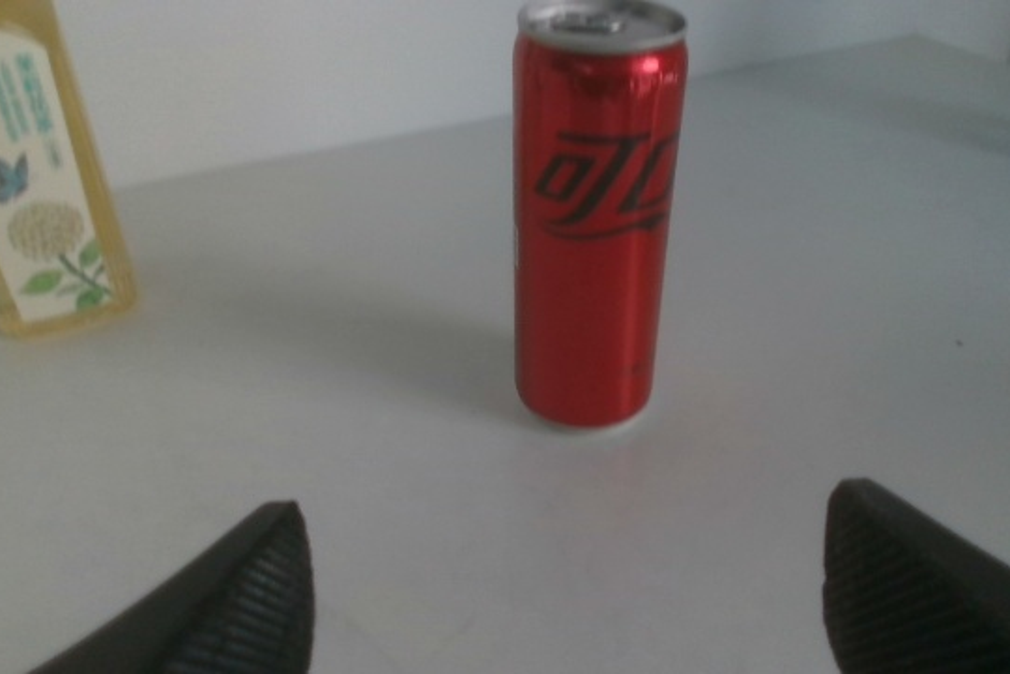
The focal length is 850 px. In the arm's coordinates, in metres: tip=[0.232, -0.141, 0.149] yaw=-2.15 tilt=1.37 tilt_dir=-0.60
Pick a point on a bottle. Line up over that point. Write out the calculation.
Bottle: at (27, 188)
Spot straight below the gripper: below the image
Offset right in the image ≈ -0.214 m
Offset up in the image ≈ 0.251 m
Image right, in the arm's axes = (cos(yaw), sin(yaw)) = (cos(-2.15), sin(-2.15)) = (-0.547, -0.837)
Image up, in the arm's axes = (-sin(yaw), cos(yaw)) = (0.837, -0.547)
Move = offset right × image right + offset up × image up = -0.214 × (-0.547, -0.837) + 0.251 × (0.837, -0.547) = (0.327, 0.042) m
Goal = tip + move = (0.232, -0.141) + (0.327, 0.042) = (0.559, -0.099) m
Distance to move = √(0.327² + 0.042²) = 0.330 m
Already lined up (within 0.02 m)? 0.330 ≥ 0.02, so no
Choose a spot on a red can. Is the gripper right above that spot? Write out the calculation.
Red can: at (601, 47)
Spot straight below the gripper: below the image
Offset right in the image ≈ 0.012 m
Offset up in the image ≈ 0.166 m
Image right, in the arm's axes = (cos(yaw), sin(yaw)) = (cos(-2.15), sin(-2.15)) = (-0.547, -0.837)
Image up, in the arm's axes = (-sin(yaw), cos(yaw)) = (0.837, -0.547)
Move = offset right × image right + offset up × image up = 0.012 × (-0.547, -0.837) + 0.166 × (0.837, -0.547) = (0.132, -0.101) m
Goal = tip + move = (0.232, -0.141) + (0.132, -0.101) = (0.364, -0.242) m
Distance to move = √(0.132² + (-0.101)²) = 0.166 m
Lined up (within 0.02 m)? 0.166 ≥ 0.02, so no
